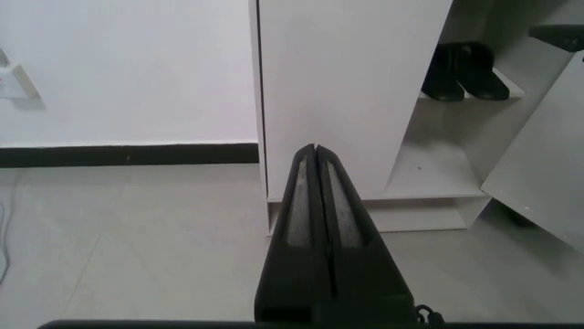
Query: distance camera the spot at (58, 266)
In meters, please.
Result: 0.593
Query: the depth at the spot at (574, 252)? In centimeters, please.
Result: 65.4
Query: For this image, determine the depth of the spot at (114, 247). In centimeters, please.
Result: 62.4
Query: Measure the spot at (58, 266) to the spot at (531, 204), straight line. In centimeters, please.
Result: 90.8
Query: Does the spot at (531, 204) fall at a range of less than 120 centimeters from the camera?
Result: yes
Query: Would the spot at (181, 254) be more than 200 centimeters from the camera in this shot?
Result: no
